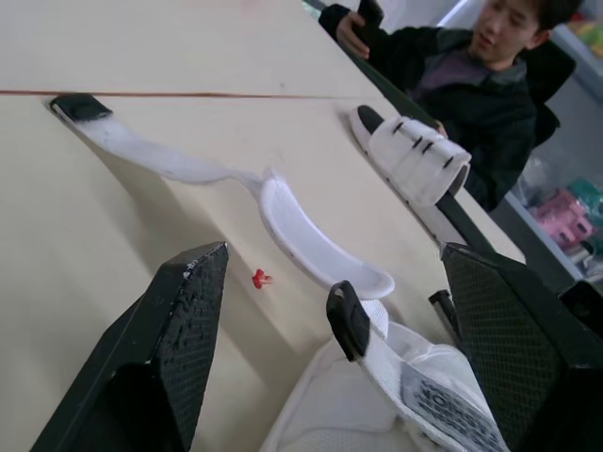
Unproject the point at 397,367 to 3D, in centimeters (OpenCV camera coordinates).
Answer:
(2.9, 4.3, 11.3)

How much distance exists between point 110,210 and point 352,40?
2.931ft

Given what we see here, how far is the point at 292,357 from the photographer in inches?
7.04

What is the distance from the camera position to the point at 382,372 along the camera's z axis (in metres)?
0.105

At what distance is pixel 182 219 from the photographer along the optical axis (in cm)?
18.2

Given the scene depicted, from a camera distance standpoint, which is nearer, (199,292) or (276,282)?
(199,292)

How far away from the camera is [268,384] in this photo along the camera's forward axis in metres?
0.160

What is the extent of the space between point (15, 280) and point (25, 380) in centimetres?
3.2

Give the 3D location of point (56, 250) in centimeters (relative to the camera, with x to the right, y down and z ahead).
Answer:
(-8.8, 0.8, 13.2)

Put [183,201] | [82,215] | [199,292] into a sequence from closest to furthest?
[199,292], [82,215], [183,201]

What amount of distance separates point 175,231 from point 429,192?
12.02 inches

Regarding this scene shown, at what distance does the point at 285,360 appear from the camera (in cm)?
17.4

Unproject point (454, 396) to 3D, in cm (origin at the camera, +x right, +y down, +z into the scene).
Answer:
(4.8, 5.3, 11.6)

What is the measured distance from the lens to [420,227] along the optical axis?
408 millimetres

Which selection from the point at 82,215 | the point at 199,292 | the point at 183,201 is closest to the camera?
the point at 199,292

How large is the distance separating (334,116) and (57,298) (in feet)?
1.219

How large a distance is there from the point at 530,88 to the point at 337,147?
2.689 ft

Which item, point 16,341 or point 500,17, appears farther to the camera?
point 500,17

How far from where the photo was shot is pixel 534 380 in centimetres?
6.4

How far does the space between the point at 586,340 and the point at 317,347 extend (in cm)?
14.6

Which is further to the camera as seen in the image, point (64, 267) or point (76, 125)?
point (76, 125)

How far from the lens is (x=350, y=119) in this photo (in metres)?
0.441

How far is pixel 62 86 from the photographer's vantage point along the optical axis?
7.27 inches
